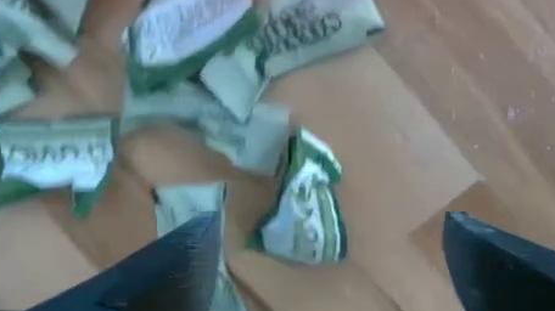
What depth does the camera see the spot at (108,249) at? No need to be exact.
about 6 inches
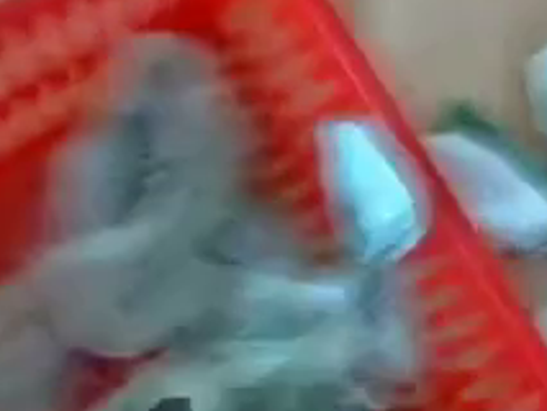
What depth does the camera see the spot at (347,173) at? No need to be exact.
about 6 inches
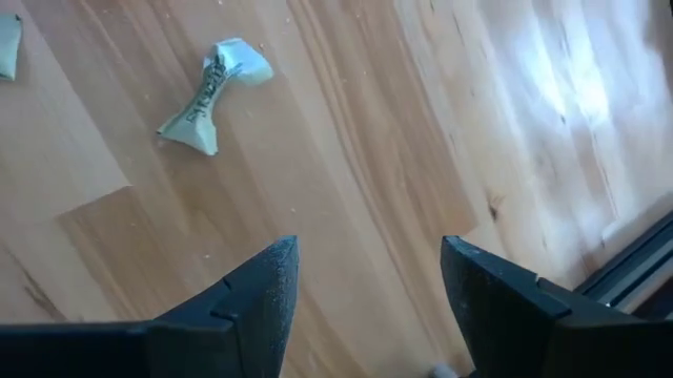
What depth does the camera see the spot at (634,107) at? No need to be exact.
about 11 inches
